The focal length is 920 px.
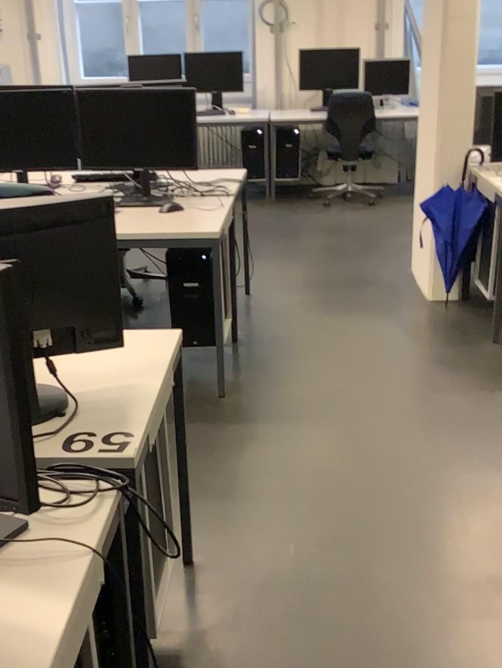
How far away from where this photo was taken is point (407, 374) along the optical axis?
4169 mm

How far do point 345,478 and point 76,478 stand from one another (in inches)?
65.8

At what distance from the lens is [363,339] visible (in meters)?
4.66

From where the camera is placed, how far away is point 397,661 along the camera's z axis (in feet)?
7.43

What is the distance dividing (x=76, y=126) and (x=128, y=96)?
0.28 meters

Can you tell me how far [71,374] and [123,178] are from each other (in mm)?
2324

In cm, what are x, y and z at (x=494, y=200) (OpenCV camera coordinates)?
(125, -68, 478)

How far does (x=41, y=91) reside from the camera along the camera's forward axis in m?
4.29

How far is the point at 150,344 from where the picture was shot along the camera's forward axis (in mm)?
2383

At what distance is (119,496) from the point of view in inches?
69.1

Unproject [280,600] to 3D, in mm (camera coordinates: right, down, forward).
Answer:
(83, 744, 2537)

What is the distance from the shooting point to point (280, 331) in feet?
15.8

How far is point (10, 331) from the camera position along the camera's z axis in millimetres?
1255

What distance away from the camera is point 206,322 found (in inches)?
163

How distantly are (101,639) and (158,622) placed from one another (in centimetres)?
75

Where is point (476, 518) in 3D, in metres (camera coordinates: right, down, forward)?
(0.72, 0.59, 2.93)
